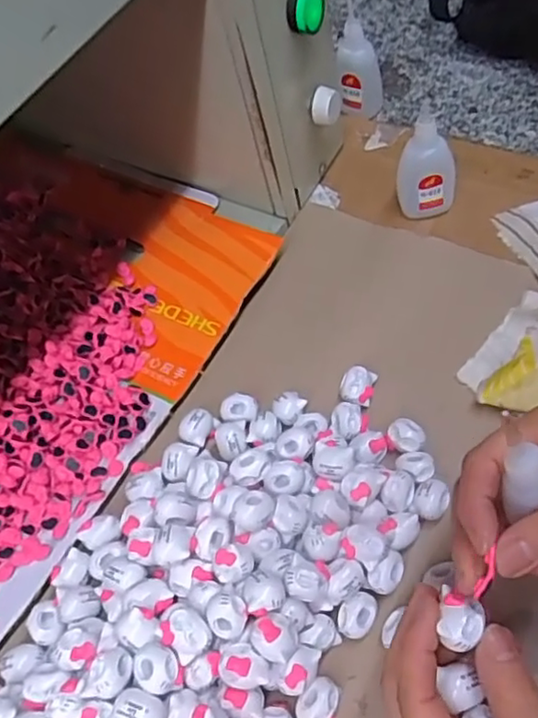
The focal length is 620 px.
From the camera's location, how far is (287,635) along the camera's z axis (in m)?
0.31

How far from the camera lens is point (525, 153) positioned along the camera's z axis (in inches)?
21.39

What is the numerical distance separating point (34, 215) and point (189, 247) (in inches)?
5.46

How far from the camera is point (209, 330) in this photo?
0.48 meters

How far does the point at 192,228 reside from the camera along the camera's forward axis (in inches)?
20.94

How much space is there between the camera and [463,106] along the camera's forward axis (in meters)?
0.59

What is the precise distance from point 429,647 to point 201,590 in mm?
134

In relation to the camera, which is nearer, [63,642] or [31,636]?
[63,642]

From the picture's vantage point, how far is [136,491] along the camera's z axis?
41.1 centimetres

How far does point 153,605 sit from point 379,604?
12.8cm

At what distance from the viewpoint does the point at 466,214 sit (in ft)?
1.65

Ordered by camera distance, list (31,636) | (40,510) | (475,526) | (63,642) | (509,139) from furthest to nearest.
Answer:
(509,139)
(40,510)
(31,636)
(63,642)
(475,526)

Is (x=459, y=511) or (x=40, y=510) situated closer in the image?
(x=459, y=511)

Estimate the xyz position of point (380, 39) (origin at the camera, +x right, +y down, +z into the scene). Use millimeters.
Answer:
(120, -325, 672)

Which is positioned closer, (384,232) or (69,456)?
(69,456)

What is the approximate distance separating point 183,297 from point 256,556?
0.22 meters

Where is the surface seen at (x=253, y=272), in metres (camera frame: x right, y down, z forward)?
(-0.009, -0.064, 0.492)

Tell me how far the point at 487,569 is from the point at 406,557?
4.63 inches

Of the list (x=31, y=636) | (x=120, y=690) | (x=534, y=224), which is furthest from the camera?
(x=534, y=224)

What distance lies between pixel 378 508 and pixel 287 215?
269mm

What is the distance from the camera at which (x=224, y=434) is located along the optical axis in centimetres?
42.0

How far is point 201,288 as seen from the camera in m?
0.49

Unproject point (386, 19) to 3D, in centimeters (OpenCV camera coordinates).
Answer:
(12.9, -35.2, 68.6)
